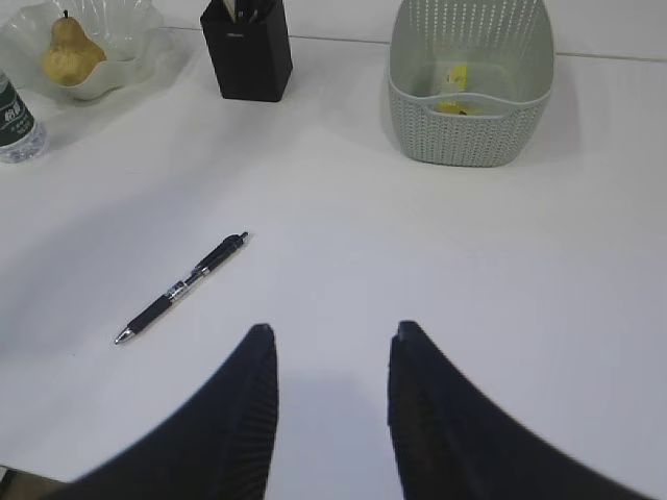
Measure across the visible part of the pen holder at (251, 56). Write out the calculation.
Physical size ~ 9.5 cm
Opposite edges: (210, 55), (289, 44)
Size in the image = sqrt((289 - 210)**2 + (55 - 44)**2) = 80 px
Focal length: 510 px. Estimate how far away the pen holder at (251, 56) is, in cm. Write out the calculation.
Distance = focal length * physical size / size in the image = 510 * 9.5 / 80 = 60.6 cm
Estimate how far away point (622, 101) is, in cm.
57.4
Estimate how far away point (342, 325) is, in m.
0.429
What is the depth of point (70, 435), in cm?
39.0
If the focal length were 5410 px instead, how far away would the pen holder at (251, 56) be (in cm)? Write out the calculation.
Distance = focal length * physical size / size in the image = 5410 * 9.5 / 80 = 642.4 cm
